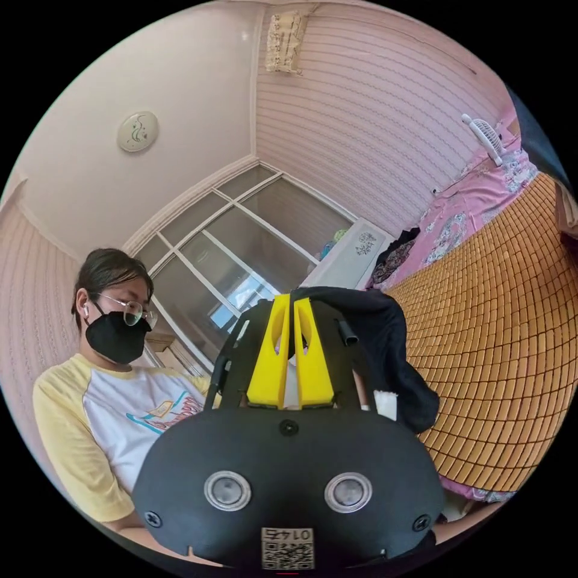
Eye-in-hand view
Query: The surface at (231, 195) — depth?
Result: 226.9cm from the camera.
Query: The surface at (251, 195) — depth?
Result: 230.8cm from the camera.
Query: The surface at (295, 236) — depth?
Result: 226.8cm from the camera.
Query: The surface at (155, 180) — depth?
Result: 147.7cm from the camera.
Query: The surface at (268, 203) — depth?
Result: 233.4cm from the camera.
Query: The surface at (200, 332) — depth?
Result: 183.1cm from the camera.
